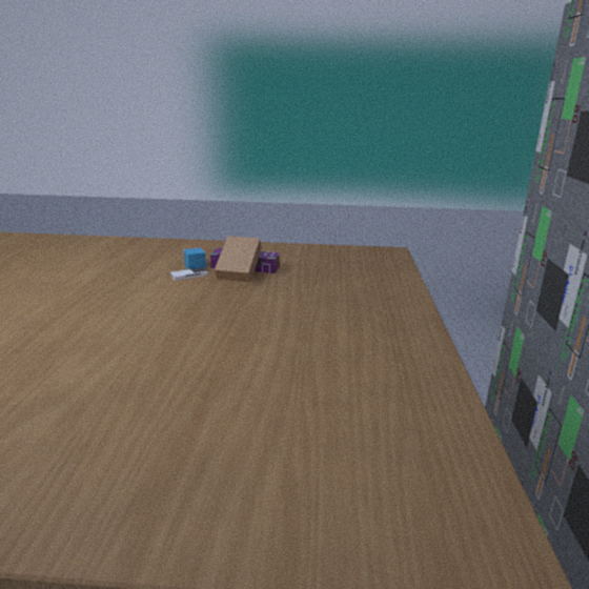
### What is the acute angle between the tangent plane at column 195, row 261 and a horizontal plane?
90°.

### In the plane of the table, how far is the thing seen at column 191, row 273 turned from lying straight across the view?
29°.

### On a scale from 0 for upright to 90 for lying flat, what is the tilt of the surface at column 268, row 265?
0°.

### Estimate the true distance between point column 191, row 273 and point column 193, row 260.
3.8 centimetres.

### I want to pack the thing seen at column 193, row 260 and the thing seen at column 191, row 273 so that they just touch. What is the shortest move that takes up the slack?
1.2 centimetres.

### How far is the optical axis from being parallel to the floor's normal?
68°.

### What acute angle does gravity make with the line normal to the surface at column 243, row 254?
27°.

